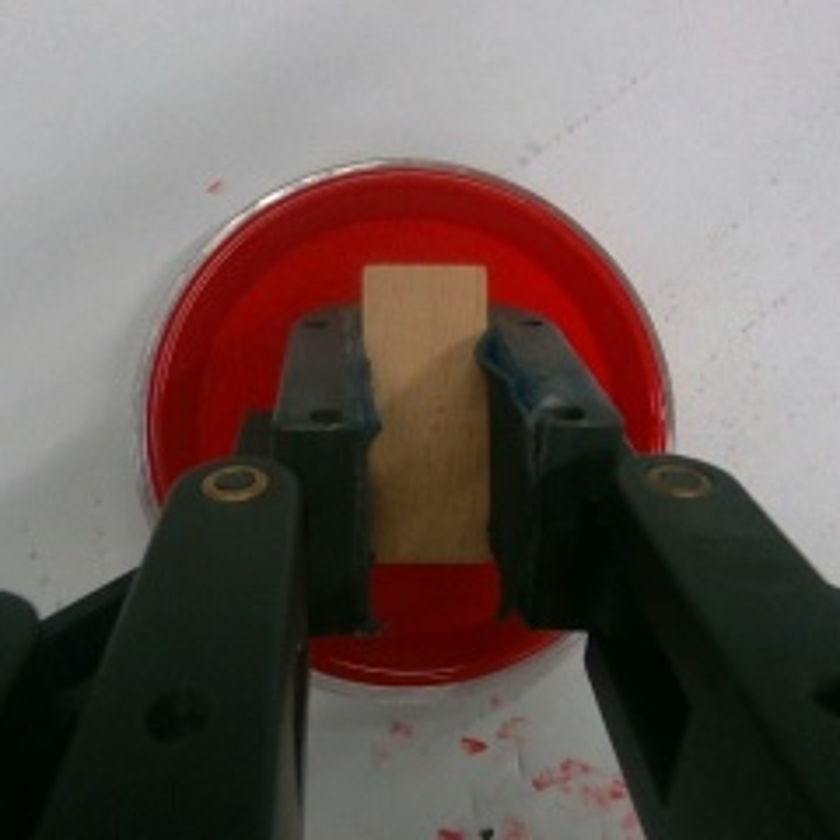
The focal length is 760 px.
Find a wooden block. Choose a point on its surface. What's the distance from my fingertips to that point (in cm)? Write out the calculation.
Where the fingertips would meet: at (412, 387), depth ≈ 10.8 cm
Wooden block: at (421, 299), depth ≈ 9.9 cm
Forward = object depth − fingertip depth = 9.9 − 10.8 = -0.9 cm
Right of the fingertips ≈ 0.1 cm
Down from the fingertips ≈ -1.1 cm
Straight-line distance = √(forward² + right² + down²) = √((-0.9)² + 0.1² + (-1.1)²) = 1.4 cm
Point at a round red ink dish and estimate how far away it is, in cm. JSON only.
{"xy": [386, 211], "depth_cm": 11.5}
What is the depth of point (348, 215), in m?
0.114
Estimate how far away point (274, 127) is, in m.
0.129
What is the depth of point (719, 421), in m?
0.128
